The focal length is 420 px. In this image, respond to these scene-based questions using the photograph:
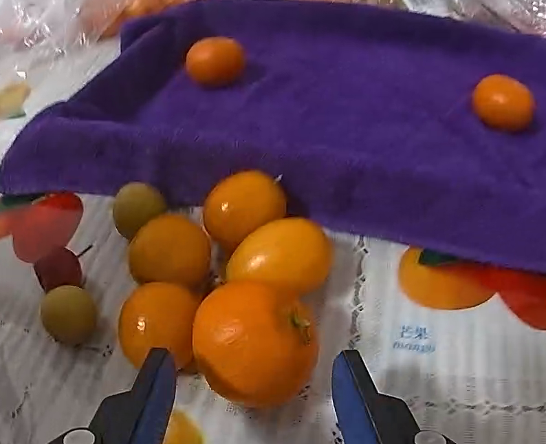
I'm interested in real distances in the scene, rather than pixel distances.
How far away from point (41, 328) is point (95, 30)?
0.312 metres

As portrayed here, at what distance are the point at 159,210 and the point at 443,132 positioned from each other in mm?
165

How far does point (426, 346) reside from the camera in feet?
0.493

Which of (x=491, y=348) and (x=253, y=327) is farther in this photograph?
(x=491, y=348)

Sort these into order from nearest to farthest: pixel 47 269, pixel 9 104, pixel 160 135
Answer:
pixel 47 269 < pixel 160 135 < pixel 9 104

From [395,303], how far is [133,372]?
4.24 inches

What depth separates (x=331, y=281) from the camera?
17.4 cm

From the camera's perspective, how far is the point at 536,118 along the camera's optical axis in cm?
24.5

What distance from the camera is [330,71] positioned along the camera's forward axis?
0.291 m

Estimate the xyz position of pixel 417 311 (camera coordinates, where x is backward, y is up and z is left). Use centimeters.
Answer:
(-16.1, -3.5, -5.8)

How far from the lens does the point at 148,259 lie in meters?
0.158

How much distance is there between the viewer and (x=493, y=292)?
0.531ft

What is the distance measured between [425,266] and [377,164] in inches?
1.92

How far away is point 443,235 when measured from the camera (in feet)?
0.561

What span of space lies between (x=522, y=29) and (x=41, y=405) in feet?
1.389

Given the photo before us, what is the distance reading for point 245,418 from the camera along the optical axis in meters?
0.136

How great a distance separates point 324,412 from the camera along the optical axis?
0.136m

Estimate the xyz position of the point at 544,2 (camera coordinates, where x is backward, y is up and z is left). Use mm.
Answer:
(-283, 200, -244)

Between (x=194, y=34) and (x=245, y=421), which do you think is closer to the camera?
(x=245, y=421)

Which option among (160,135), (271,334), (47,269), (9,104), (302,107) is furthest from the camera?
(9,104)

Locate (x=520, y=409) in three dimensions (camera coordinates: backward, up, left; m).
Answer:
(-0.127, -0.068, -0.094)

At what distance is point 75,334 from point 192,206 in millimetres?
85

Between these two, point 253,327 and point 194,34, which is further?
point 194,34
